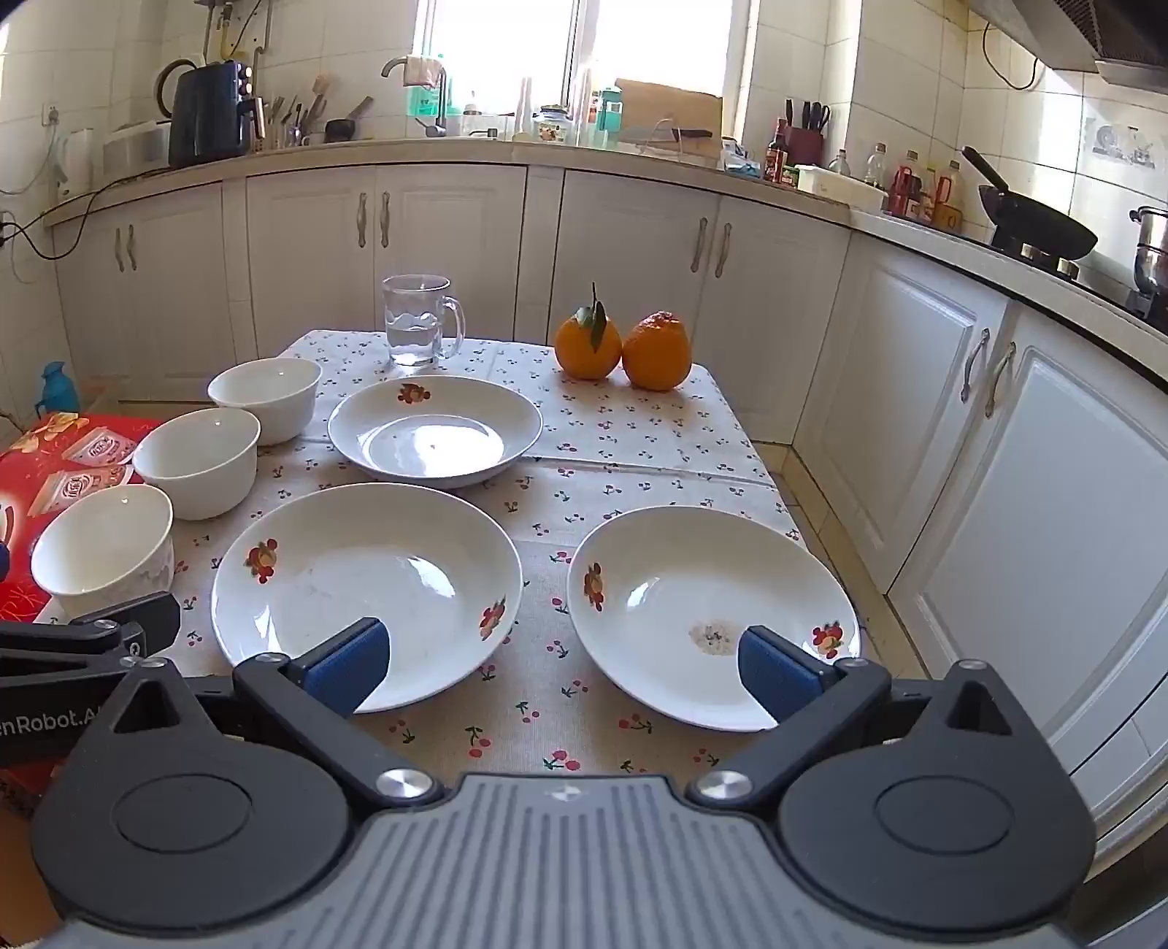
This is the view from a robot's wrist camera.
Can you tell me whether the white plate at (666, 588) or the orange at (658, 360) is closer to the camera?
the white plate

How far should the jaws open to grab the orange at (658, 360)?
about 8.1 centimeters

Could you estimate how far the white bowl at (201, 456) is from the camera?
about 37.3 centimeters

